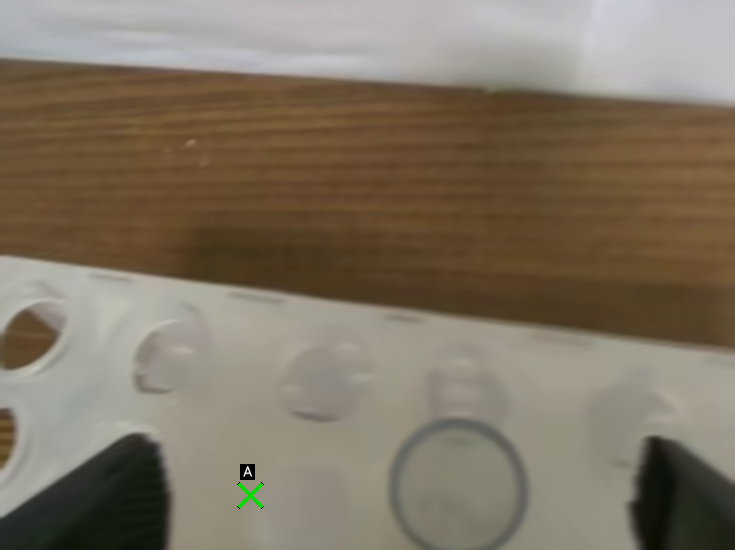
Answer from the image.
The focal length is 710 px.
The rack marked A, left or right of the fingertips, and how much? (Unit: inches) left: 1.1 inches
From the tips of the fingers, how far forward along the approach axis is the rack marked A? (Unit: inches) approximately 0.7 inches
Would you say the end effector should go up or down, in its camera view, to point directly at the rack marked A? down
